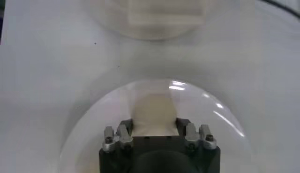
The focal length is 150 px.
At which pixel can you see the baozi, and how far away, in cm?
[153,110], 23.7 cm

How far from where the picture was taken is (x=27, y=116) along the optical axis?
0.835ft

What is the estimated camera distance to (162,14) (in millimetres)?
294

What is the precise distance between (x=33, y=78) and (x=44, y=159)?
0.449 feet

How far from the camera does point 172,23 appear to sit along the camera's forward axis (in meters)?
0.296

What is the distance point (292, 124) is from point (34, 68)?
486 millimetres

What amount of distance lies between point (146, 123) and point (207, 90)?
0.135m

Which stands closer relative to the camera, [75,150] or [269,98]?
[75,150]

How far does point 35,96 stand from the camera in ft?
0.853

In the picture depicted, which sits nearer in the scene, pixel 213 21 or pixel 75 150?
pixel 75 150

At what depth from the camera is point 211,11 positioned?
1.029 ft

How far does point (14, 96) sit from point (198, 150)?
299 millimetres

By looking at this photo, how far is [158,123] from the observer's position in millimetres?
231

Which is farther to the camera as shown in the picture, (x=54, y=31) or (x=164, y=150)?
(x=54, y=31)

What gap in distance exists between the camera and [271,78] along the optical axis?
30.4 centimetres

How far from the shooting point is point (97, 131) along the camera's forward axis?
0.245 m

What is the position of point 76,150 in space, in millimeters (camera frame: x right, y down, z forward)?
(-114, 93, 235)

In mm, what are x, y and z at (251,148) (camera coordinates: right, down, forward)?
(184, 108, 280)
